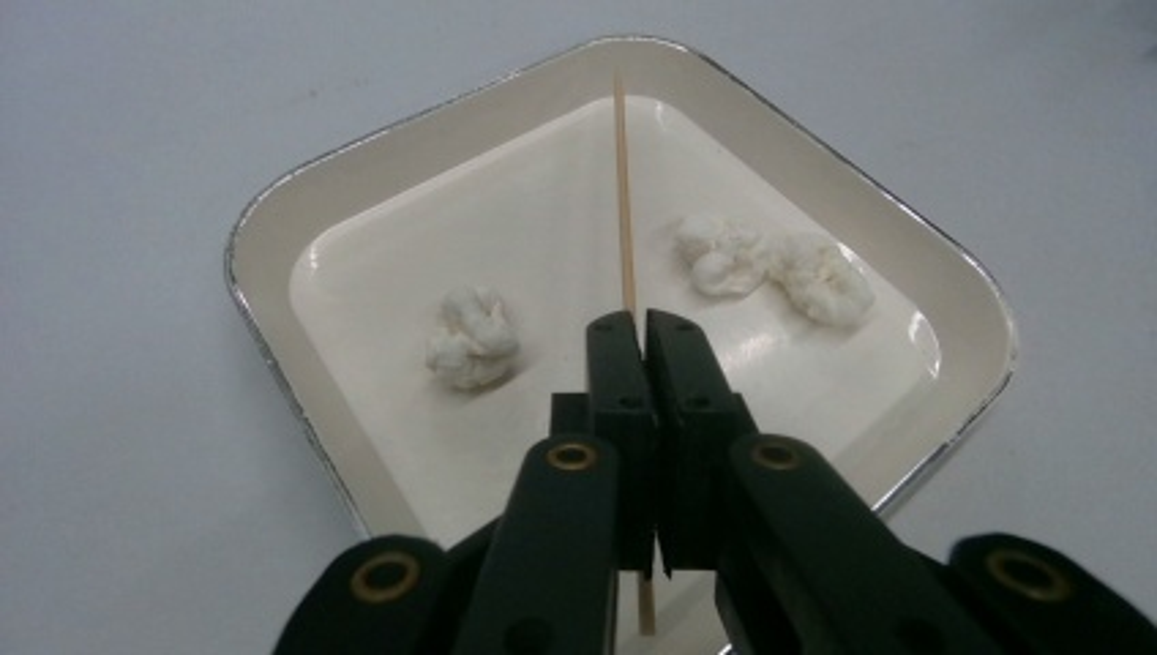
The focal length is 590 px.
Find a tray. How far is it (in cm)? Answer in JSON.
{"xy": [467, 197], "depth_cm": 17.4}
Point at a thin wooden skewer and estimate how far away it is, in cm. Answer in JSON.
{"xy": [620, 107], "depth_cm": 19.5}
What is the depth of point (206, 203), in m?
0.173
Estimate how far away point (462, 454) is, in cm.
13.4
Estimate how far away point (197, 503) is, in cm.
12.9
